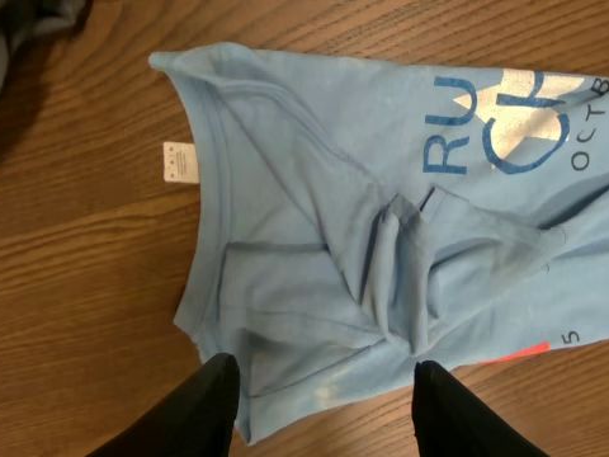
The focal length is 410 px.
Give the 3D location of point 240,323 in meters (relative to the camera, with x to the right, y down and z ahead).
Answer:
(-0.047, 0.070, 0.307)

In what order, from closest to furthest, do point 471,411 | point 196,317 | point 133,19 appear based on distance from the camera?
point 471,411 < point 133,19 < point 196,317

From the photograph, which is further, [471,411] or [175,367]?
[175,367]

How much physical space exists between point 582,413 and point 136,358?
0.360 m

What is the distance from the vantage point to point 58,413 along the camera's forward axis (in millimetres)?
319

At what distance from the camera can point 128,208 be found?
29.1 centimetres

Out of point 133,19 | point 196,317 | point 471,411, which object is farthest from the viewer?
point 196,317

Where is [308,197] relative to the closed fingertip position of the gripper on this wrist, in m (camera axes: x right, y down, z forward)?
(-0.001, -0.056, 0.194)

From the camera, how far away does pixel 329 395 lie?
1.027ft

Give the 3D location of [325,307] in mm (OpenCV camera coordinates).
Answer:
(16, 59, 305)

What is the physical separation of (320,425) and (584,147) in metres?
0.288

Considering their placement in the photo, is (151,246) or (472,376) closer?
(151,246)

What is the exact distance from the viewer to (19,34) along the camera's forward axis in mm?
234

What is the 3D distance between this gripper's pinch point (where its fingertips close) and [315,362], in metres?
0.228

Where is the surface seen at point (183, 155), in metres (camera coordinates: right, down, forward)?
(-0.081, -0.049, 0.284)

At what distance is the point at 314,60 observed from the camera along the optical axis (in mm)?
272

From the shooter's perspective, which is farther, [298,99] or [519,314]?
[519,314]

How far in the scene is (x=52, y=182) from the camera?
287 mm

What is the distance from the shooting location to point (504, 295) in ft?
0.994

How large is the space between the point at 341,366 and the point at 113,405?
175 millimetres

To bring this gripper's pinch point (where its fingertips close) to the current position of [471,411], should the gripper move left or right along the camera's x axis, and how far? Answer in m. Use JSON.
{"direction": "right", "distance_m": 0.023}

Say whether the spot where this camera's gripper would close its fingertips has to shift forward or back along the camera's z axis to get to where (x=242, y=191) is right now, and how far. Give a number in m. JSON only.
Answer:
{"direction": "forward", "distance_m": 0.193}

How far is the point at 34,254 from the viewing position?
0.297 meters

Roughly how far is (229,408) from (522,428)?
0.331 m

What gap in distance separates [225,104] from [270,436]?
0.252 m

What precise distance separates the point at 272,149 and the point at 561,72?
20.7 cm

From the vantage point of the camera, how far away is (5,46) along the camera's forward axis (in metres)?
0.220
